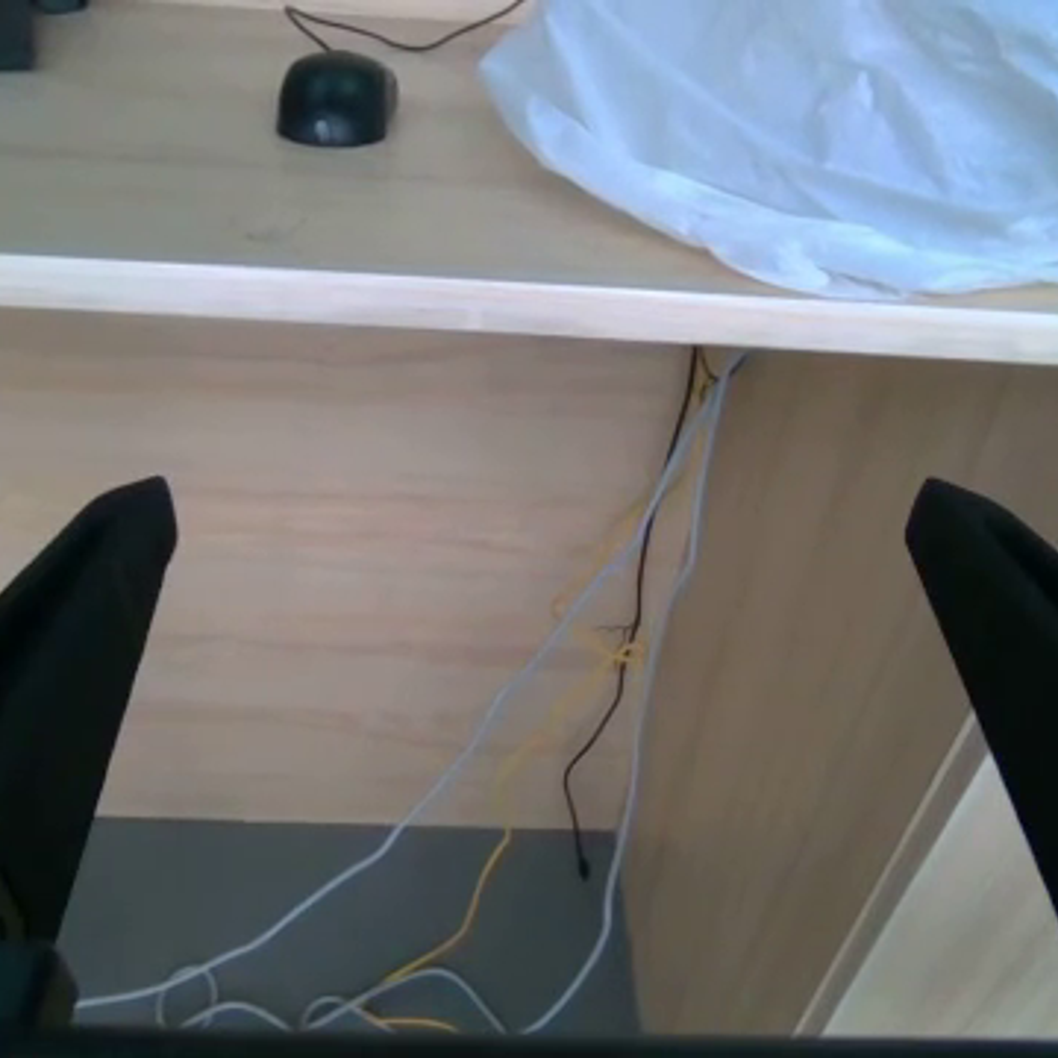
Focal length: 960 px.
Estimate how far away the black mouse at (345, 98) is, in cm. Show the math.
Physical span ≈ 5.3 cm
Opposite edges: (280, 98), (395, 98)
Apparent span = 395 − 280 = 115 px
Distance from the camera = focal length × physical span / apparent span = 960 × 5.3 / 115 = 44.2 cm
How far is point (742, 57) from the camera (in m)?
0.313
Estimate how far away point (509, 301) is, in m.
0.305
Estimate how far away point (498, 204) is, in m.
0.374
